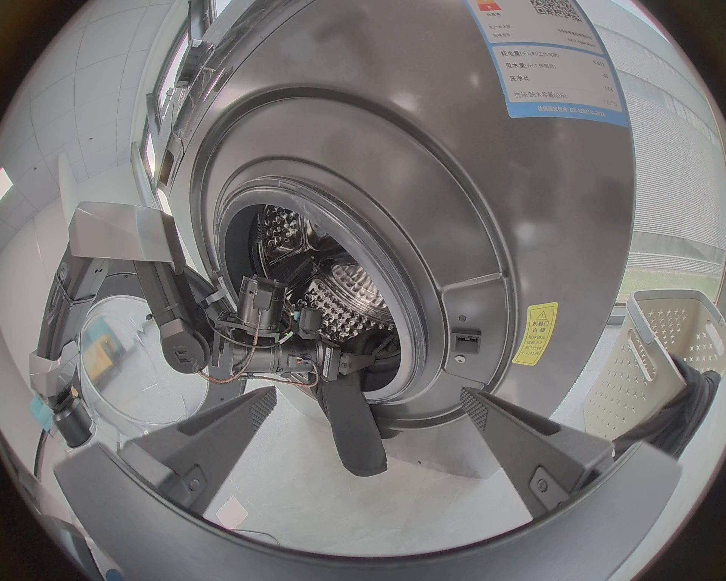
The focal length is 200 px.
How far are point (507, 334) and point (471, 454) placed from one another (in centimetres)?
27.1

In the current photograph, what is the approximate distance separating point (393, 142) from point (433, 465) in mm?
548

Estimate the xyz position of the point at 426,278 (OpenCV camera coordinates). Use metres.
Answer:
(0.043, -0.008, 0.131)

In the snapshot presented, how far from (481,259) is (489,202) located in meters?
0.033

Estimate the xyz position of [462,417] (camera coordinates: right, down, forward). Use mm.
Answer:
(112, 144, 184)

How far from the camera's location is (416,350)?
0.543 ft

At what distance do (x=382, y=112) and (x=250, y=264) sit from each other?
0.323 meters

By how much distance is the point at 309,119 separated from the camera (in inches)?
3.88

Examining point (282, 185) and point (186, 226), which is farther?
point (186, 226)

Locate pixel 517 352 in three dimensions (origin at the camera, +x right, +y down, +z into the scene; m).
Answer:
(0.108, 0.044, 0.113)

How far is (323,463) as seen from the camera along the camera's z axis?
17.27 inches

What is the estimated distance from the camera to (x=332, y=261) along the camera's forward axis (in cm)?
58.2

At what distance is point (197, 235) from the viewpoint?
0.265m

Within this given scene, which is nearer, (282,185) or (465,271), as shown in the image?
(465,271)

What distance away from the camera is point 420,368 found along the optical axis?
0.583 feet

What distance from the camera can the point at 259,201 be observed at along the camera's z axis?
0.157 m

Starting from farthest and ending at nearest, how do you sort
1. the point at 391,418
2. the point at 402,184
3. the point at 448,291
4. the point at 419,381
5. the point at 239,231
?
the point at 391,418, the point at 239,231, the point at 419,381, the point at 448,291, the point at 402,184

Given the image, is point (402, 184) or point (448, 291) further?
point (448, 291)

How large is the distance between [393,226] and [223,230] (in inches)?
8.73

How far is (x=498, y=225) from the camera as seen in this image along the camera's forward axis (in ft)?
0.279

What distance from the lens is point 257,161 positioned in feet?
0.461

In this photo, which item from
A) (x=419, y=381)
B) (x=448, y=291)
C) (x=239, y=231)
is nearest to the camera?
(x=448, y=291)

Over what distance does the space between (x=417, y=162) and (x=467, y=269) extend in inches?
2.65
